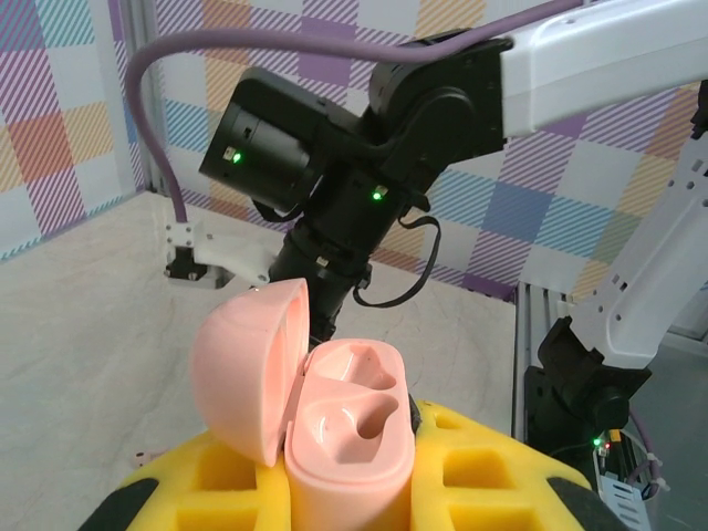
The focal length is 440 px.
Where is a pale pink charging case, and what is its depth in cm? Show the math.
Position in the image: (337, 403)
Edges: (207, 424), (407, 396)
Apparent span = sqrt((407 - 207)**2 + (424 - 396)**2) = 202 px
Physical span ~ 3.4 cm
Distance = focal length * physical span / apparent span = 440 * 3.4 / 202 = 7.4 cm
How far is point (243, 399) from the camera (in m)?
0.059
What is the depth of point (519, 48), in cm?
22.1
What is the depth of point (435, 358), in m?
0.567
